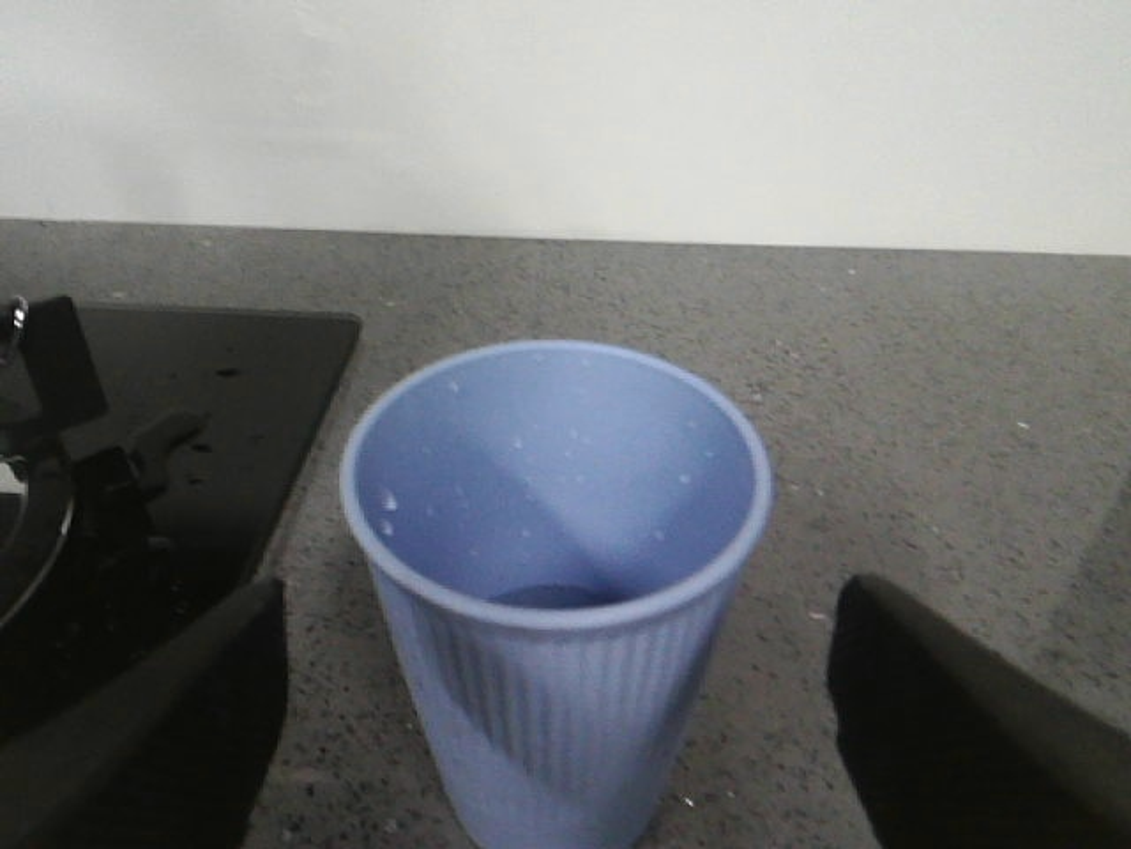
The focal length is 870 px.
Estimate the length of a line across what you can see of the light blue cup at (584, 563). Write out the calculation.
True size ≈ 10.8 cm
Edge pixels: (505, 345), (664, 782)
Size in the image = √((664 - 505)² + (782 - 345)²) = 465 px
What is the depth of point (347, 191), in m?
0.467
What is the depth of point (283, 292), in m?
0.436
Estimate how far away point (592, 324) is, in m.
0.424
